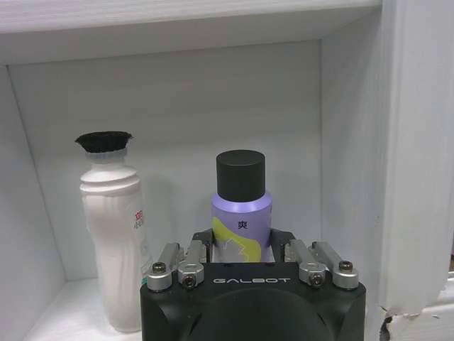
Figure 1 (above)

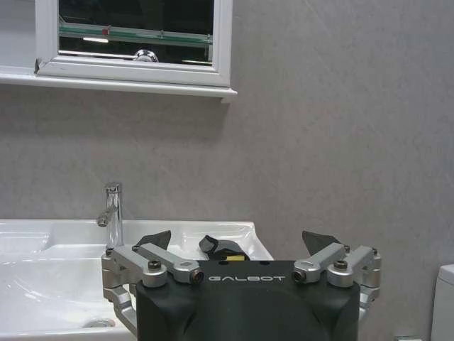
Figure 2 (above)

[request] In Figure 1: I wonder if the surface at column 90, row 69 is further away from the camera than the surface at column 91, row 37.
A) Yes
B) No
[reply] A) Yes
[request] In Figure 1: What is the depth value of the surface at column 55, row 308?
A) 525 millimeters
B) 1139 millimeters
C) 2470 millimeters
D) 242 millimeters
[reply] D) 242 millimeters
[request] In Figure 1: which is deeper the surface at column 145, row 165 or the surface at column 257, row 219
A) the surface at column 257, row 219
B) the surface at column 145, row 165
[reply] B) the surface at column 145, row 165
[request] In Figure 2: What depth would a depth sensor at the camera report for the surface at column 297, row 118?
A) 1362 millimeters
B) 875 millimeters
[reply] B) 875 millimeters
